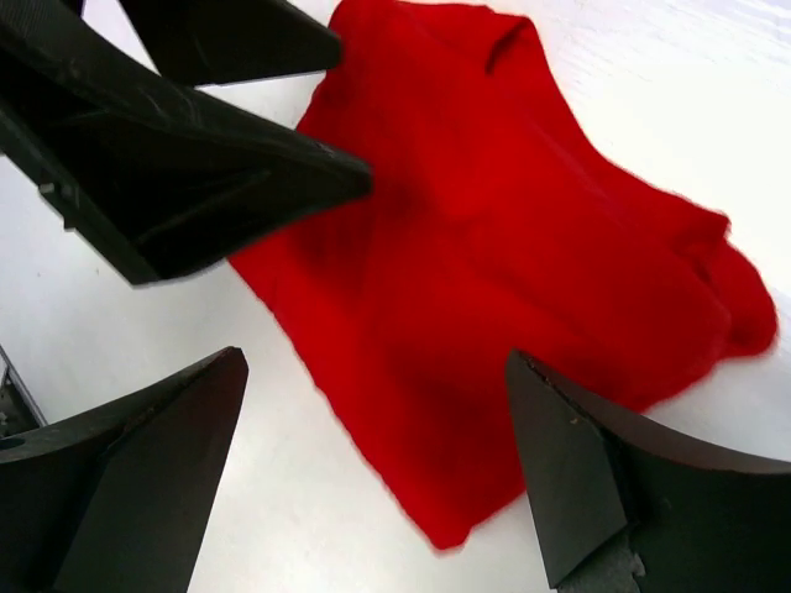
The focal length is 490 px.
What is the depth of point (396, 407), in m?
0.256
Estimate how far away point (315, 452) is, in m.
0.333
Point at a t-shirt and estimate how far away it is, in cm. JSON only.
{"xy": [494, 247], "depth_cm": 22.2}
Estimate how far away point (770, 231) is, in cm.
19.5
